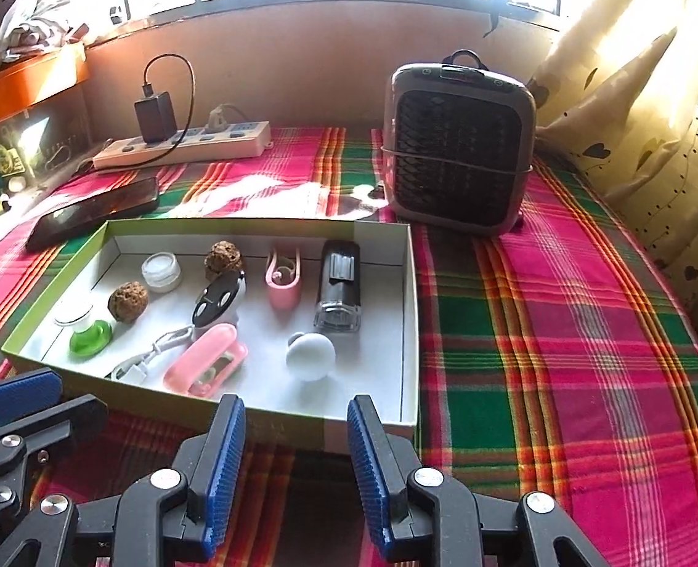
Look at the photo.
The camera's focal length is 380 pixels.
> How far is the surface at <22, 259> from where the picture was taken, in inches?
The camera is 11.4 inches from the surface at <22, 259>.
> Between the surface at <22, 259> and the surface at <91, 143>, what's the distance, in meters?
Around 0.394 meters.
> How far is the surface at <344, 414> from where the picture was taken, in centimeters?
The depth is 18.3 centimeters.
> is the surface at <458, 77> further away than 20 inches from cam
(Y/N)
N.
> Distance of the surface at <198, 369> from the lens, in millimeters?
Close to 173 millimeters.
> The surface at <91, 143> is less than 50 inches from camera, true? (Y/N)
Y.
